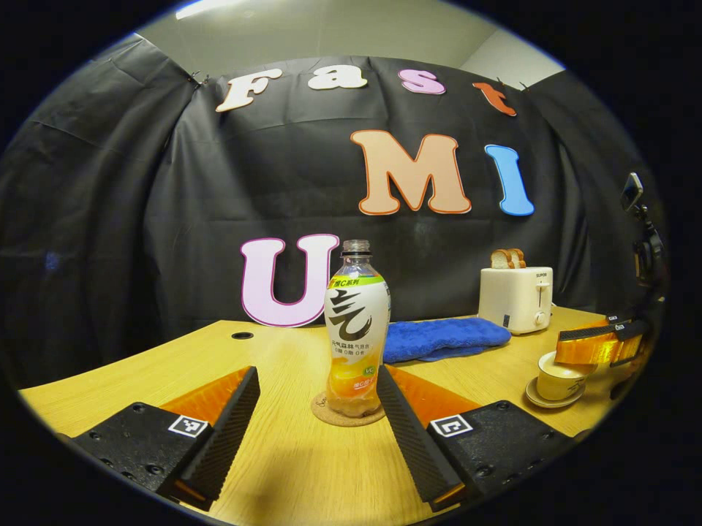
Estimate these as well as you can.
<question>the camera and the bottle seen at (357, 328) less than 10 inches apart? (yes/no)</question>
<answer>yes</answer>
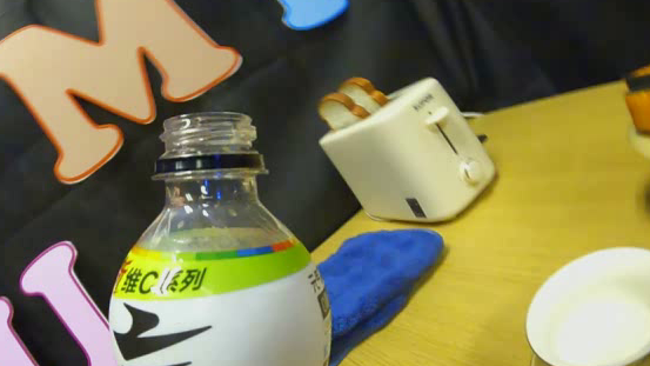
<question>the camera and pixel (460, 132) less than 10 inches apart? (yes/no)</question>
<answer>no</answer>
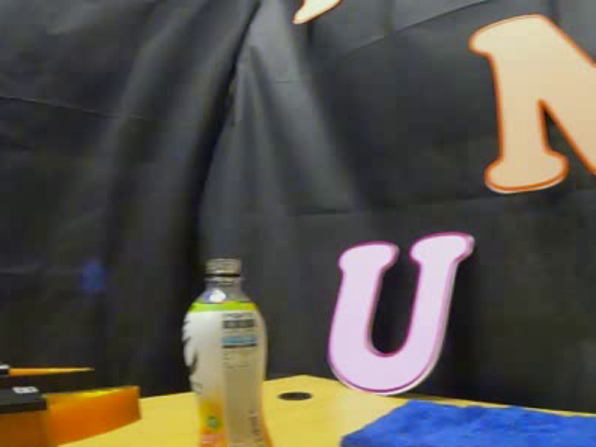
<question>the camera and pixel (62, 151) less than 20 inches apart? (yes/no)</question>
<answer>no</answer>
